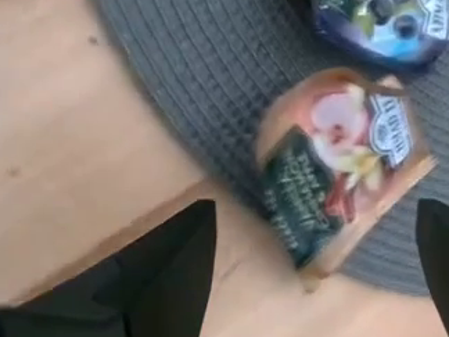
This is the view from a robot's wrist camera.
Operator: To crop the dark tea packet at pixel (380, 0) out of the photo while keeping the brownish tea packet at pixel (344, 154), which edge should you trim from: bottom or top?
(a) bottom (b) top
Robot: b
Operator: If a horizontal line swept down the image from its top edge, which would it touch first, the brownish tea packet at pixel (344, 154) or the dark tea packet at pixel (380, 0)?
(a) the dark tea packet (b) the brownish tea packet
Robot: a
